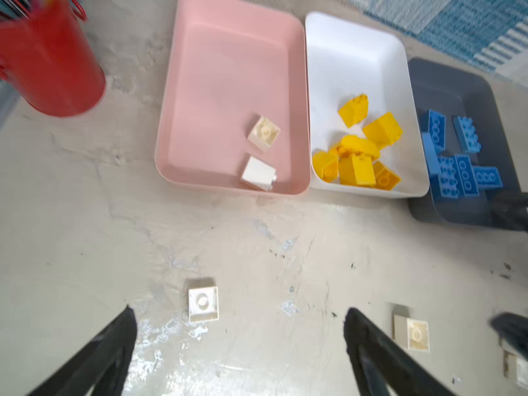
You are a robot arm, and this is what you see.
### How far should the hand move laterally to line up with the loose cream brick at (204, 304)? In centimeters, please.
Left 3.7 cm

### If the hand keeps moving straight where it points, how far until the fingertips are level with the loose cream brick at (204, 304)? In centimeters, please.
10.2 cm

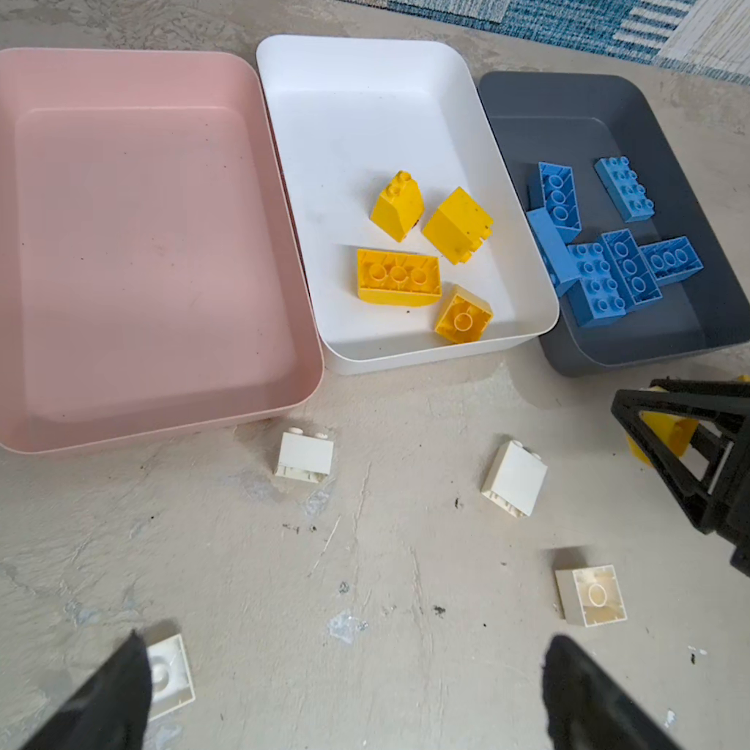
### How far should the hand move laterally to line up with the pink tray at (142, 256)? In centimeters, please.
Left 13.8 cm

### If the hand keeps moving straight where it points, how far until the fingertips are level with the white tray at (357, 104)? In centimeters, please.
43.5 cm

